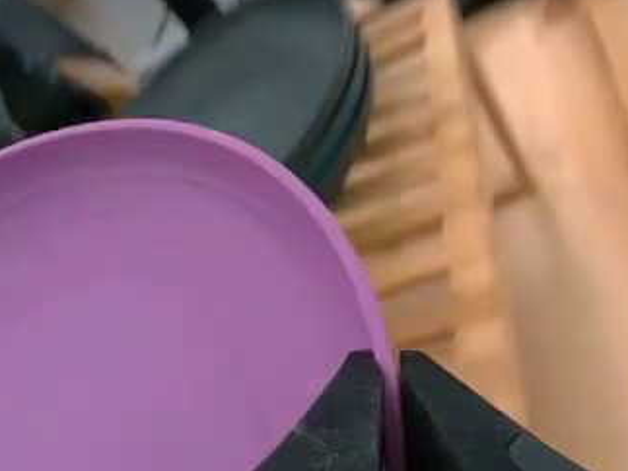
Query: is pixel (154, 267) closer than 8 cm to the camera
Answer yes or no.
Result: No.
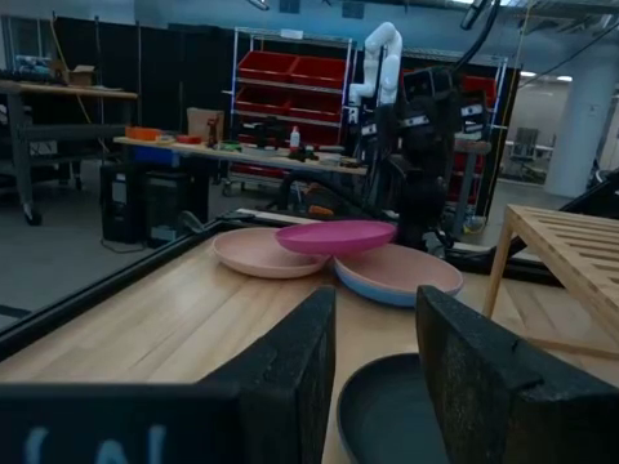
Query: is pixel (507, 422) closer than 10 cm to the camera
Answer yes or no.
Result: Yes.
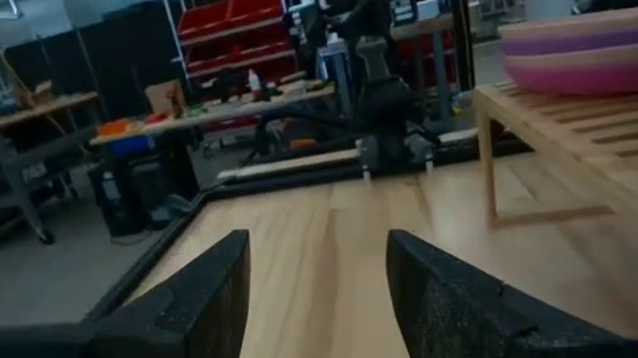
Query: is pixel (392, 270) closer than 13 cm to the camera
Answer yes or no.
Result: Yes.
